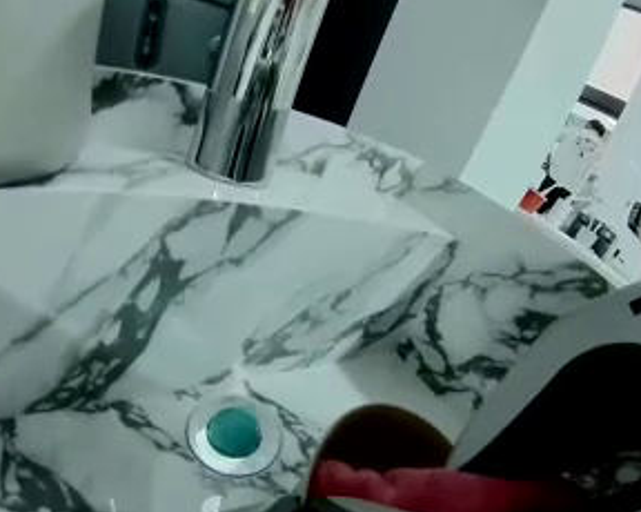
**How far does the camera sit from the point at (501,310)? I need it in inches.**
10.2

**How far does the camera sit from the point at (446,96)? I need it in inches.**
17.4

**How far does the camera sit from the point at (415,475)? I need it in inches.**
4.2

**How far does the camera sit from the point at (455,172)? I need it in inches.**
17.0

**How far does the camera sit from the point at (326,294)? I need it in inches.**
9.0

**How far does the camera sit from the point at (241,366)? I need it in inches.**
8.7

